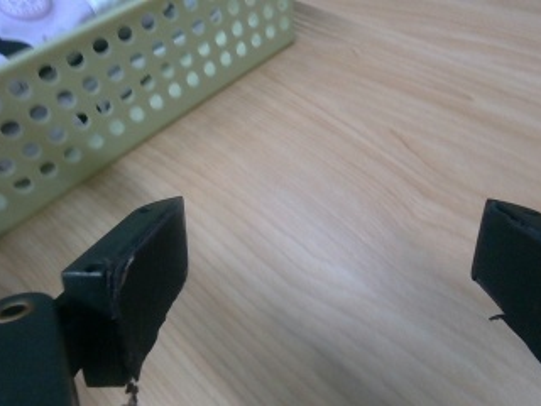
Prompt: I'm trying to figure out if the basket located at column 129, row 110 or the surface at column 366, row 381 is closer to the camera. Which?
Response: the surface at column 366, row 381

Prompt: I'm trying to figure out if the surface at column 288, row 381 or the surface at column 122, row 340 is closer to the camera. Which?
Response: the surface at column 122, row 340

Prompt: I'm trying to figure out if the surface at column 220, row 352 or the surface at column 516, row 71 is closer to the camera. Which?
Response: the surface at column 220, row 352

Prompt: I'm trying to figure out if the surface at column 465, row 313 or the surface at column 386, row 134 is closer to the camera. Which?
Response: the surface at column 465, row 313

